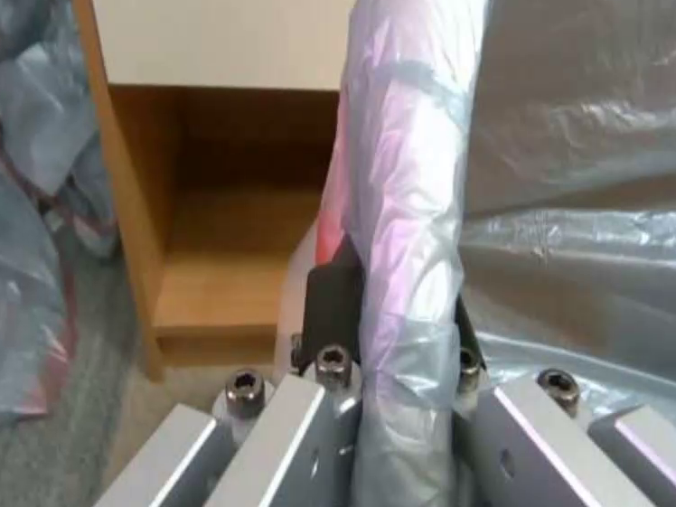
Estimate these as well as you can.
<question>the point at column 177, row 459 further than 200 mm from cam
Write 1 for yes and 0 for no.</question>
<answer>0</answer>
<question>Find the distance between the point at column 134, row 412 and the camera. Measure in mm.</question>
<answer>Approximately 479 mm.</answer>
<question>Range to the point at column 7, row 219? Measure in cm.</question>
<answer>Roughly 53.2 cm from the viewpoint.</answer>
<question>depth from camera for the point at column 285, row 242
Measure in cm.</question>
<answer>The camera is 56.0 cm from the point at column 285, row 242.</answer>
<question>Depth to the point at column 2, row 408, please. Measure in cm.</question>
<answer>44.4 cm, roughly.</answer>
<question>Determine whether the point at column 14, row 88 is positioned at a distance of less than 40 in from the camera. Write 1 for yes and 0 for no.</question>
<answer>1</answer>
